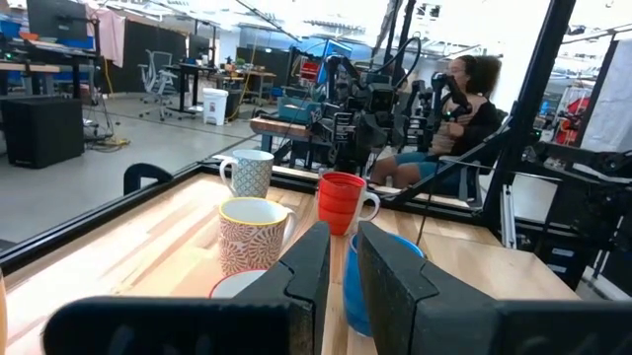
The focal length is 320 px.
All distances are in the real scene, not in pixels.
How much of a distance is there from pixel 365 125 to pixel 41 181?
10.107ft

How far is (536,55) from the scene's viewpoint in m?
0.651

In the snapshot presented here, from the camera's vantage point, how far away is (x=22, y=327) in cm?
31.3

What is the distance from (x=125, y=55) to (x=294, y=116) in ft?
15.243

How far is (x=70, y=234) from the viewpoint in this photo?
453 millimetres

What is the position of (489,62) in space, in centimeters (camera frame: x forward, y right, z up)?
(185.4, 100.0, 68.8)

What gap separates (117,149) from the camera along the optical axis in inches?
144.84

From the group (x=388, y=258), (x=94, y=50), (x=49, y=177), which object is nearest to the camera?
(x=388, y=258)

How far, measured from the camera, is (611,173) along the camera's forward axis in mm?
703

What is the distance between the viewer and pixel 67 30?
3.739 meters

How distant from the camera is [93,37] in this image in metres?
4.204

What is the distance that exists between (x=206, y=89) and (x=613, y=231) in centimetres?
552.8

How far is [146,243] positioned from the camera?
1.587ft

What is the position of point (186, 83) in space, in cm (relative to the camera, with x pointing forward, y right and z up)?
(561.9, -233.0, 171.1)

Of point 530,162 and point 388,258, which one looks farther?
point 530,162

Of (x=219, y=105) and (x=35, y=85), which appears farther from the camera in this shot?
(x=219, y=105)

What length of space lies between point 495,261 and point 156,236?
21.25 inches

